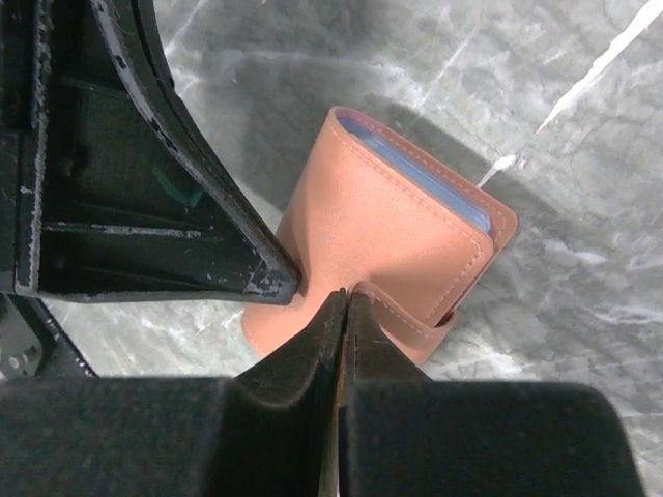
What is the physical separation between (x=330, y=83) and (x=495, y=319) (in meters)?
0.108

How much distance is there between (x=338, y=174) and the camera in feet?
0.493

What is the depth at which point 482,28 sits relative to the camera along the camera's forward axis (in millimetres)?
136

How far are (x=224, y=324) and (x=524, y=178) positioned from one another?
17.2 centimetres

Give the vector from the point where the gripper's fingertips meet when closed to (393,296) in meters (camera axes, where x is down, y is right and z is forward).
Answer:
(-0.002, 0.015, -0.002)

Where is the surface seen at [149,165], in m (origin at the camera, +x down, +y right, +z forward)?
(-0.025, -0.054, 0.138)

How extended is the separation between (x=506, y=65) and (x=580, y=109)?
26 mm

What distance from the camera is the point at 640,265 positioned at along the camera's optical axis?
130mm

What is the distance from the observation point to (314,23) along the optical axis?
0.167 meters

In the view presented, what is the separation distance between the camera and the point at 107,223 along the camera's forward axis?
5.40 inches

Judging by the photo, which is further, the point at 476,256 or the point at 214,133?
the point at 214,133

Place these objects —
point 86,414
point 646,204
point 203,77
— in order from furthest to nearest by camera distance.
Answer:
point 203,77 > point 646,204 > point 86,414

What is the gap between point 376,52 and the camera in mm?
158

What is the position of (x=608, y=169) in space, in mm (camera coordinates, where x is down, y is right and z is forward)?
(-24, 83, 128)

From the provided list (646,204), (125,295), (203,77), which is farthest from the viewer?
(203,77)

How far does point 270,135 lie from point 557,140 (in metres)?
0.114

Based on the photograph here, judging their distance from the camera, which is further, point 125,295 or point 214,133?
point 214,133

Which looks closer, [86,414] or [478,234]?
[86,414]

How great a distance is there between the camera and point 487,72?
13.9 cm

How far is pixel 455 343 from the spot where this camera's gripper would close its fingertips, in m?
0.052

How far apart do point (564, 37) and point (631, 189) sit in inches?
1.92

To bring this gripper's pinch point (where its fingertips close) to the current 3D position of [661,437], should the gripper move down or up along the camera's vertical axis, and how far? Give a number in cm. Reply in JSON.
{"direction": "down", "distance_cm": 4.5}

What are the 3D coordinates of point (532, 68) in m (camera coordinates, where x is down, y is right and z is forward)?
(-0.055, 0.061, 0.132)

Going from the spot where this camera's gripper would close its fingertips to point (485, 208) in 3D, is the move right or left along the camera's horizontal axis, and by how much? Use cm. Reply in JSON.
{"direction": "right", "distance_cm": 4.6}

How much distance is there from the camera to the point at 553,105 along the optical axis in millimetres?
131

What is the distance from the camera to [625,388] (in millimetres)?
142

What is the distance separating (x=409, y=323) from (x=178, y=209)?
8.3cm
